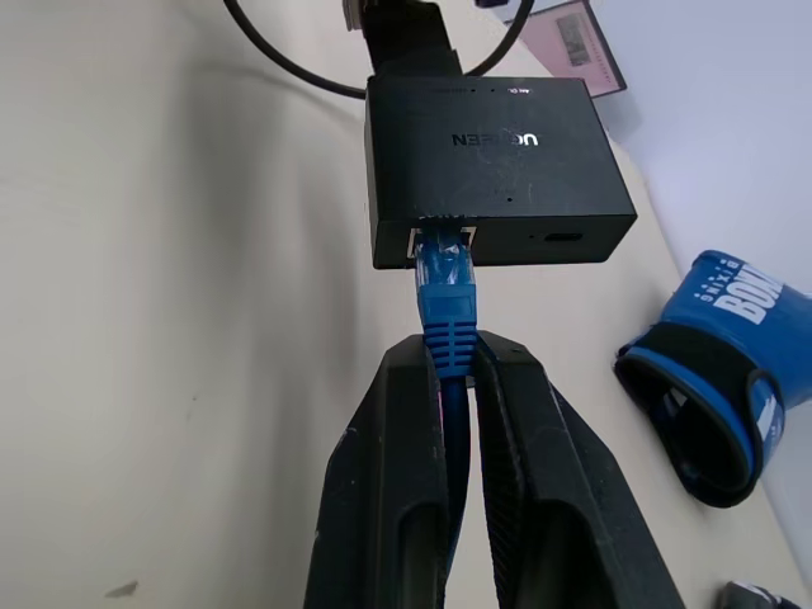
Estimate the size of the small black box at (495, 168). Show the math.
Physical size: about 5.6 cm
Edges: (367, 172), (616, 166)
Size in pixels = sqrt((616 - 367)^2 + (172 - 166)^2) = 249 px
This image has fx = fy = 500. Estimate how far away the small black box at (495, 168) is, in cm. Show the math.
Depth = focal length * physical size / size in pixels = 500 * 5.6 / 249 = 11.2 cm
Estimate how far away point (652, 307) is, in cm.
50.9
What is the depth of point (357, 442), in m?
0.069
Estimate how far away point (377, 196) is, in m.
0.104
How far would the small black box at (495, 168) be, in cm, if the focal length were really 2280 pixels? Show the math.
Depth = focal length * physical size / size in pixels = 2280 * 5.6 / 249 = 51.3 cm
